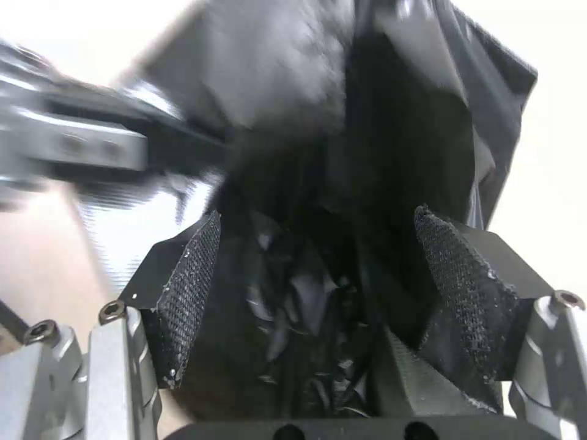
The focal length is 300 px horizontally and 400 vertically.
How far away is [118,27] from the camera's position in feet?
0.81

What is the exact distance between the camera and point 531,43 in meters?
0.24

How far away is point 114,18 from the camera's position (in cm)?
24.5

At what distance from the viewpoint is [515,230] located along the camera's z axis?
0.28 meters

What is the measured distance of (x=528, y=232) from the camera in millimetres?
272

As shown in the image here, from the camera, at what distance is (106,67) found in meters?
0.26

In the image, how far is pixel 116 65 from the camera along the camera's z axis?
0.833 ft

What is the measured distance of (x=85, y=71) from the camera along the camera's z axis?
0.869ft
